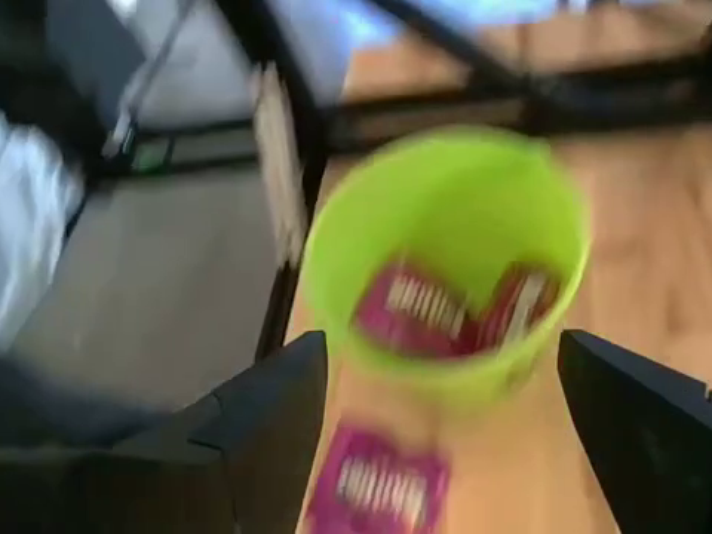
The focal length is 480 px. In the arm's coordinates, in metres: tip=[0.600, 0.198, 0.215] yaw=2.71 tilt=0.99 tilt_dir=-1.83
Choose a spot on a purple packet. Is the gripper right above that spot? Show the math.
Purple packet: at (378, 491)
Going straight down, the gripper lands at: (518, 503)
Gap right in the image ≈ -0.082 m
Gap up in the image ≈ 0.009 m
Image right, in the arm's axes = (cos(yaw), sin(yaw)) = (cos(2.71), sin(2.71)) = (-0.908, 0.418)
Image up, in the arm's axes = (-sin(yaw), cos(yaw)) = (-0.418, -0.908)
Move = gap right × image right + gap up × image up = -0.082 × (-0.908, 0.418) + 0.009 × (-0.418, -0.908) = (0.071, -0.042) m
Target = tip + move = (0.600, 0.198) + (0.071, -0.042) = (0.671, 0.156) m
Length of the move = √(0.071² + (-0.042)²) = 0.082 m
Lined up (within 0.02 m)? 0.082 ≥ 0.02, so no
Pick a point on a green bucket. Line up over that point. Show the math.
Green bucket: at (462, 200)
Going straight down, the gripper lands at: (518, 503)
Gap right in the image ≈ -0.008 m
Gap up in the image ≈ 0.163 m
Image right, in the arm's axes = (cos(yaw), sin(yaw)) = (cos(2.71), sin(2.71)) = (-0.908, 0.418)
Image up, in the arm's axes = (-sin(yaw), cos(yaw)) = (-0.418, -0.908)
Move = gap right × image right + gap up × image up = -0.008 × (-0.908, 0.418) + 0.163 × (-0.418, -0.908) = (-0.061, -0.151) m
Target = tip + move = (0.600, 0.198) + (-0.061, -0.151) = (0.539, 0.047) m
Length of the move = √((-0.061)² + (-0.151)²) = 0.163 m
Lined up before the move (within 0.02 m)? 0.163 ≥ 0.02, so no
